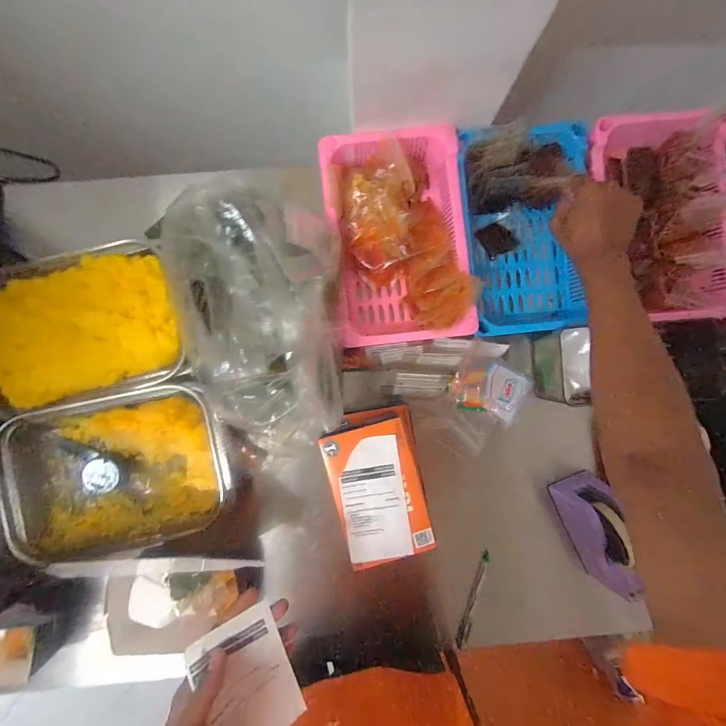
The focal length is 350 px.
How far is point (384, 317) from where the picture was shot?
1.811 feet

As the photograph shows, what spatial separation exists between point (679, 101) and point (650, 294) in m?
0.424

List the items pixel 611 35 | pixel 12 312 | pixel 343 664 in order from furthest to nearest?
1. pixel 611 35
2. pixel 343 664
3. pixel 12 312

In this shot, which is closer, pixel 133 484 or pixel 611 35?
pixel 133 484

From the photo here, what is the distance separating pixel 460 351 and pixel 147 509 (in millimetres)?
536

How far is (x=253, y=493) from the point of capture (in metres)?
0.602

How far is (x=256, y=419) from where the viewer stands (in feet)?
1.537

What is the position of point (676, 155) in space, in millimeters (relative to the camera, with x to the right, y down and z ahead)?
(450, -298, 504)

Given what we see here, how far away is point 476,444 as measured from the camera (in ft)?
1.862

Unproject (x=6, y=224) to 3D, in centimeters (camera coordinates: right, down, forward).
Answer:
(-65.5, -25.5, 64.6)

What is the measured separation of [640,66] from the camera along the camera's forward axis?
681 millimetres

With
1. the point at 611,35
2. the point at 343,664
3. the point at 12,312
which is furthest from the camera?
the point at 611,35

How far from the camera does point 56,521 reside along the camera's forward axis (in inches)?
20.56

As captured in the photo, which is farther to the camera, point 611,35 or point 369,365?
point 611,35

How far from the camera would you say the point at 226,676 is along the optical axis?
1.008ft

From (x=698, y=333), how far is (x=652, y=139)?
300mm

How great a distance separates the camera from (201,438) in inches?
20.25

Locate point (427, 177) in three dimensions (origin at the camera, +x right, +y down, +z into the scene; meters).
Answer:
(0.101, -0.291, 0.549)

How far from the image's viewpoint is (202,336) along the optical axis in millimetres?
498

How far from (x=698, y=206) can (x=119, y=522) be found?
38.37 inches

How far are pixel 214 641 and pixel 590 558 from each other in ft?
1.692

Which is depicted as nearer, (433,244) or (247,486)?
(433,244)

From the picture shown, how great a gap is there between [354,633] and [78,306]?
64.5 cm
